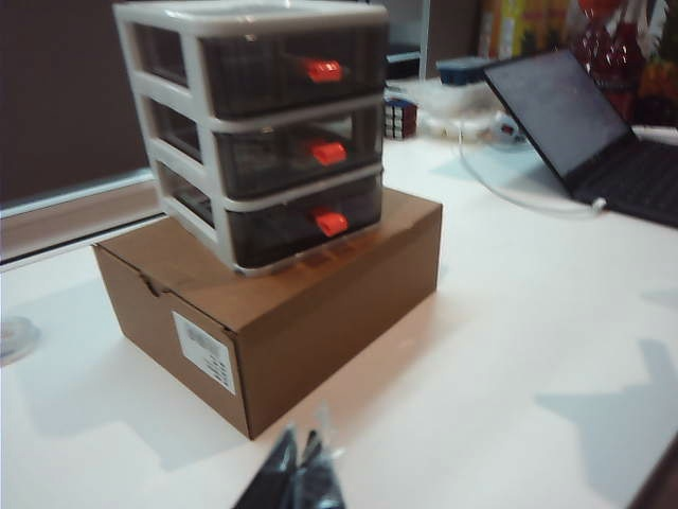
Operator: How far apart, point to point, are the laptop at (x=593, y=127) and point (x=25, y=172) (inches)? Round it.
Robot: 32 inches
Operator: Is point (x=534, y=258) or the laptop at (x=593, y=127) the nearer one?
Robot: Point (x=534, y=258)
Operator: Please tell me the depth of point (x=451, y=427) as seen from the camera. Report lengths in inches. Round it.
Robot: 13 inches
Operator: Estimate the camera's range to point (x=323, y=70). Report lengths in inches. Round it.
Robot: 11 inches
